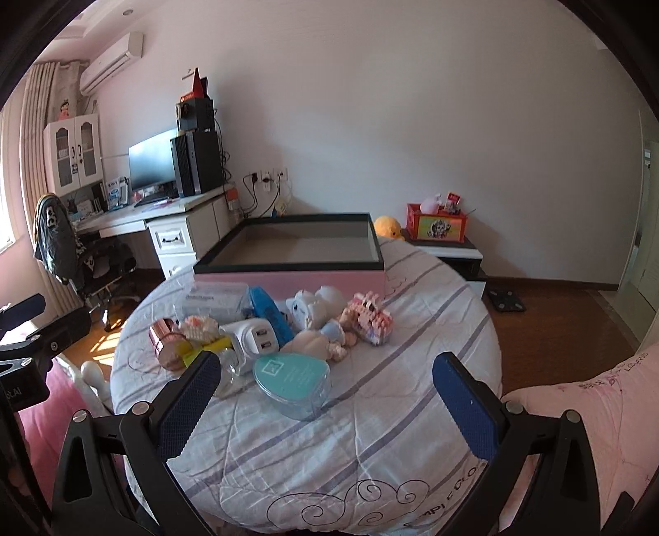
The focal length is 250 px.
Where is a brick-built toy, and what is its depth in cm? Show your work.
Position in the image: (370, 317)
Endpoints: (354, 294), (383, 343)
Size in pixels = √((383 − 354)² + (343 − 294)²) = 57 px
True size ≈ 6.2 cm
Distance = focal length × true size ÷ size in pixels = 250 × 6.2 ÷ 57 = 27.2 cm
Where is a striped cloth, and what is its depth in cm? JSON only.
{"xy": [370, 432], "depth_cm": 18.2}
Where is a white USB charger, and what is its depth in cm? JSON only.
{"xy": [255, 336], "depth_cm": 22.9}
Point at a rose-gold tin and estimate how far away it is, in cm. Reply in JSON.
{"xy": [166, 342], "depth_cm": 23.2}
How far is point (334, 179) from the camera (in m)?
1.430
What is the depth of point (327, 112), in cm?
123.2
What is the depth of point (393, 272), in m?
0.412
